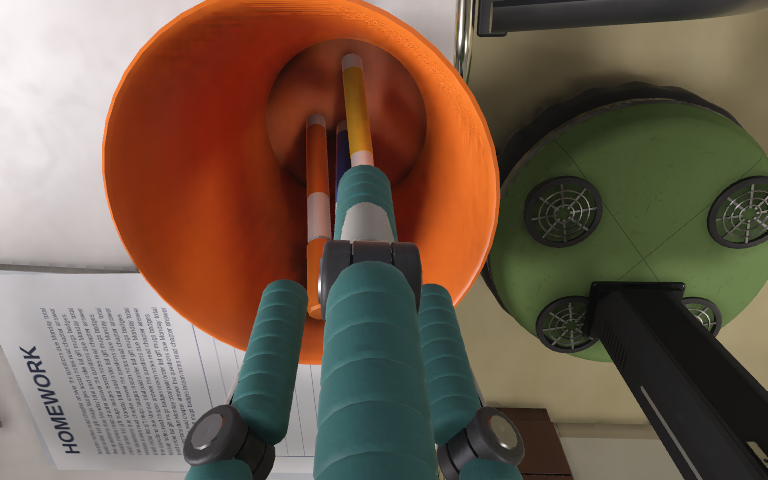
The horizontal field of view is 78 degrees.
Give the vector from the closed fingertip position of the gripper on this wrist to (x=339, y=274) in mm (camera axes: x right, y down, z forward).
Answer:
(0, -8, -56)

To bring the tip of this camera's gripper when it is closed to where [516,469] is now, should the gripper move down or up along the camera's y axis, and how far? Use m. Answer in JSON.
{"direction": "down", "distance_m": 0.036}

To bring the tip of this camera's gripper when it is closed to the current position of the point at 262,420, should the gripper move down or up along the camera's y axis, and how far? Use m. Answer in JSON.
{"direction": "down", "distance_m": 0.026}

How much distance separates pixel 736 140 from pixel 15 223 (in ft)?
3.221

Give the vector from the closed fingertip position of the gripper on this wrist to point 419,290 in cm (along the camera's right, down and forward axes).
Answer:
(1.2, -0.6, -5.5)

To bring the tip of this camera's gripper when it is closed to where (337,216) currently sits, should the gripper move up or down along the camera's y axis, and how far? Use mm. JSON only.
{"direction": "up", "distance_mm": 19}

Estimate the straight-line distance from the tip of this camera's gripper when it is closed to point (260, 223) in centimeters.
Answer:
15.2

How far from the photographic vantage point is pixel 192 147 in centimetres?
22.3

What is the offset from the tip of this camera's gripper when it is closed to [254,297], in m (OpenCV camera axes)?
(-0.055, 0.014, 0.094)

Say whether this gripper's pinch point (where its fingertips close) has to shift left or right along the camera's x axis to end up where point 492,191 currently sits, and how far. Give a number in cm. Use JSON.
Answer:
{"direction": "right", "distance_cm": 4.5}

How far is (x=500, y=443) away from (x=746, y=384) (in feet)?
2.483

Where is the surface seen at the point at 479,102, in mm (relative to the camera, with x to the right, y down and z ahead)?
(203, -293, 1008)

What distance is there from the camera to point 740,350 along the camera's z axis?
1248 millimetres

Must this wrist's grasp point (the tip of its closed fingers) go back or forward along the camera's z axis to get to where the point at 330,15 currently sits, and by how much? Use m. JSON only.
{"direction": "forward", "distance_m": 0.050}

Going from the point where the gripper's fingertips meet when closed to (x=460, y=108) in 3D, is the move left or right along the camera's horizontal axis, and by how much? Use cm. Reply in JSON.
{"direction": "right", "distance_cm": 3.5}

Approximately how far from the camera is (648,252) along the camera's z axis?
2.880 ft

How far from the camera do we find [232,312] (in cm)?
21.1

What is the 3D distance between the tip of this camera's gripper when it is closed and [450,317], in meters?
0.027

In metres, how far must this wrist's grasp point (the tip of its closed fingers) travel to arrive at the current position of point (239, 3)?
0.097

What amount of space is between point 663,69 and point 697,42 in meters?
0.074
